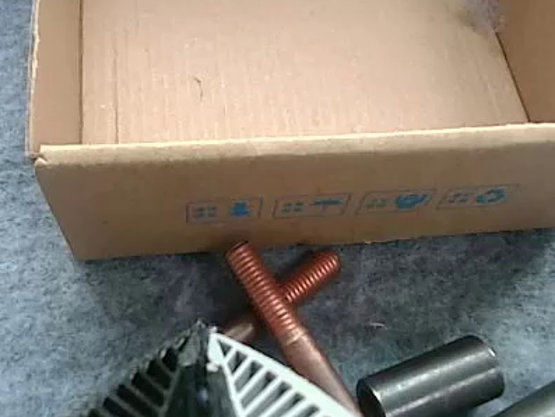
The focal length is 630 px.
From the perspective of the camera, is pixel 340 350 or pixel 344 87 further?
pixel 344 87

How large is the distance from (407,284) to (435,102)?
68 millimetres

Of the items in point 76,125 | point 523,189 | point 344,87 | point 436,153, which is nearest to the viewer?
point 436,153

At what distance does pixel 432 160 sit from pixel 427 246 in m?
0.052

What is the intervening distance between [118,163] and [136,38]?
101 mm

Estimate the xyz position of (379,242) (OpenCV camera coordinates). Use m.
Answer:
(0.031, 0.011, 0.194)

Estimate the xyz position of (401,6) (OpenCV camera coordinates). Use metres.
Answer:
(0.045, -0.073, 0.239)

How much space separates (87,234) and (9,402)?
0.049m

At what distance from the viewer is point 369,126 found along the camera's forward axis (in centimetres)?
21.2

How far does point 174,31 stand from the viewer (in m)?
0.223

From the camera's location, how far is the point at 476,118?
0.218 m

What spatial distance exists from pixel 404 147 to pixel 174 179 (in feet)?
0.170

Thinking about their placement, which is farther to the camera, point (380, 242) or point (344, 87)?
point (344, 87)

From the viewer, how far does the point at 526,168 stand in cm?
16.0

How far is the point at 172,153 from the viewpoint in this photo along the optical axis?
0.441 feet

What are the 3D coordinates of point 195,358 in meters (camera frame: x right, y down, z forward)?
(-0.016, 0.029, 0.118)

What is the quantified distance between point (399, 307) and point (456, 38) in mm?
106

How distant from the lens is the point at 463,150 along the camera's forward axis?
0.147 meters

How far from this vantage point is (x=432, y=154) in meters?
0.146

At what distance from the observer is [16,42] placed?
0.219 metres

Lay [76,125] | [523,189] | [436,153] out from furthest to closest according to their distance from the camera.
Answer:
[76,125] → [523,189] → [436,153]

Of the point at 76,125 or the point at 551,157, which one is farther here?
the point at 76,125

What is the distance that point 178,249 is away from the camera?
0.583 feet
